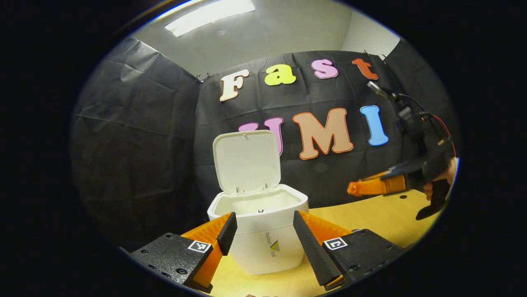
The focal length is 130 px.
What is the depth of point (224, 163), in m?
0.334
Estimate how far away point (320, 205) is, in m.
0.668
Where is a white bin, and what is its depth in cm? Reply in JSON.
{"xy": [264, 201], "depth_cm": 34.5}
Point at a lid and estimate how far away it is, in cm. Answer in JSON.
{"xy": [246, 149], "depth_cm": 34.2}
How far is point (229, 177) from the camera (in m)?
0.339
